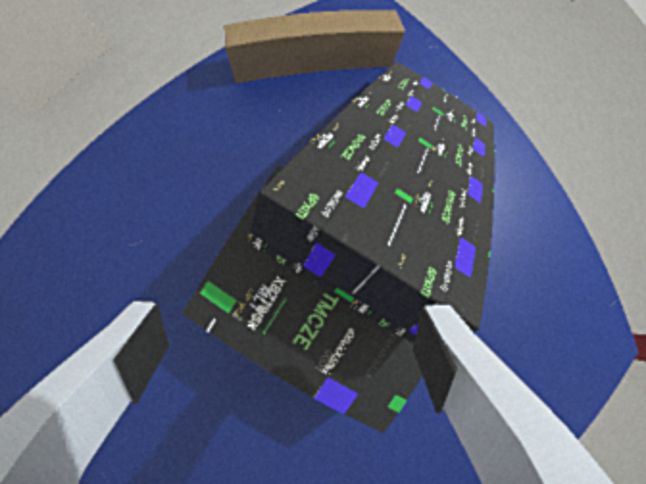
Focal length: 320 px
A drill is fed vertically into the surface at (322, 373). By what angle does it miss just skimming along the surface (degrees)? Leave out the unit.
90

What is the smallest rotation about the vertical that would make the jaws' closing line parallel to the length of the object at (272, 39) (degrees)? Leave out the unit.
9

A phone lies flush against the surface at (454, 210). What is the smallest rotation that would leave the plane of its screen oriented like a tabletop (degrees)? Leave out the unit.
30

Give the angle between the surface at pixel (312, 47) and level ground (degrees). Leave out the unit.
90

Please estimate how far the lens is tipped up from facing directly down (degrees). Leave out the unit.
8

